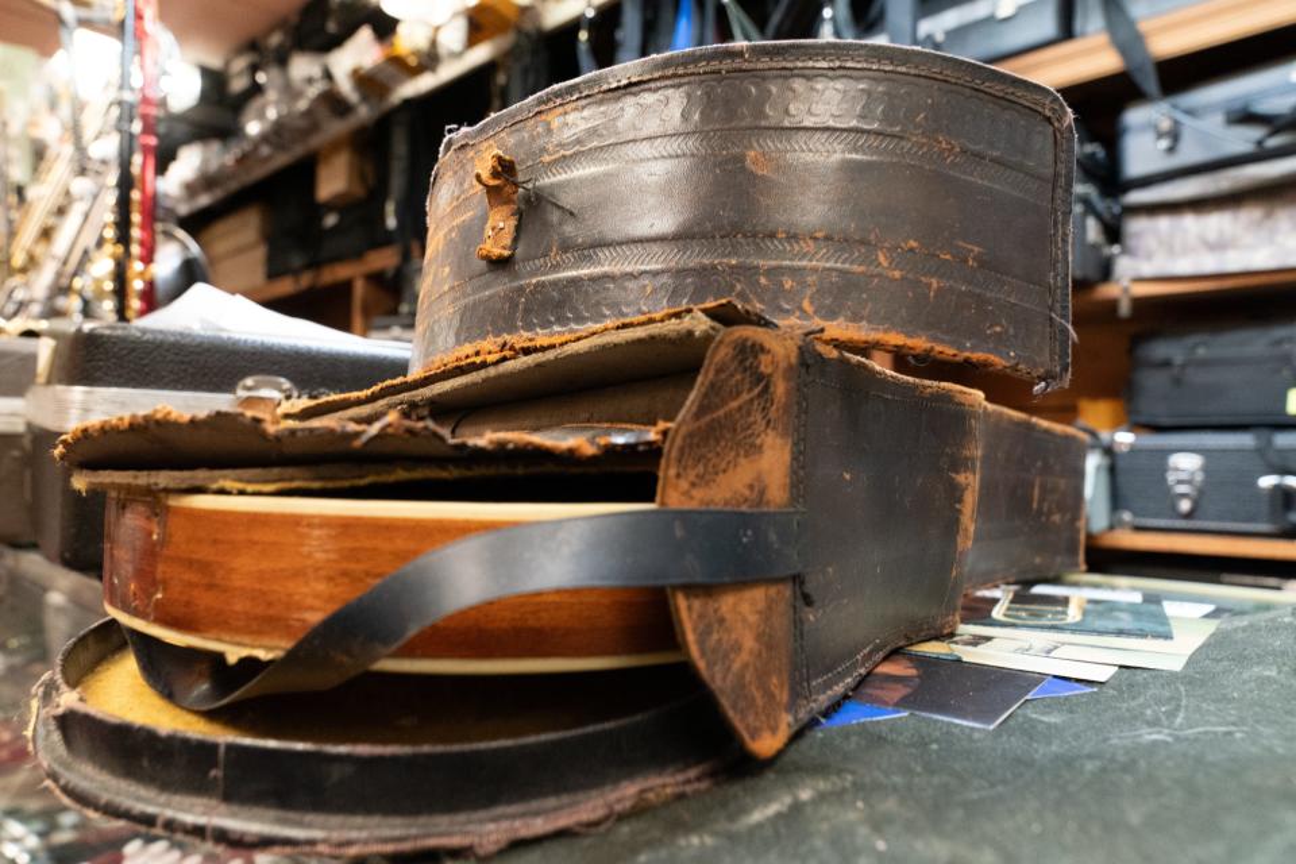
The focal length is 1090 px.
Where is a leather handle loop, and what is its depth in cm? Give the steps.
Pixel: (483, 583)
Edge pixels: (143, 675), (797, 513)
Span in the image = √((797 - 143)² + (675 - 513)²) = 674 px
Real span ≈ 20.8 cm
Distance = focal length × real span / span in the image = 1090 × 20.8 / 674 = 33.6 cm
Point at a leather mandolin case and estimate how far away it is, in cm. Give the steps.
Pixel: (725, 548)
Edge pixels: (45, 686), (1082, 459)
Span in the image = √((1082 - 45)² + (686 - 459)²) = 1062 px
Real span ≈ 37.2 cm
Distance = focal length × real span / span in the image = 1090 × 37.2 / 1062 = 38.2 cm
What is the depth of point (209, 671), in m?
0.41
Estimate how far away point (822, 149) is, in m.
0.52
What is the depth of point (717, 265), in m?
0.51
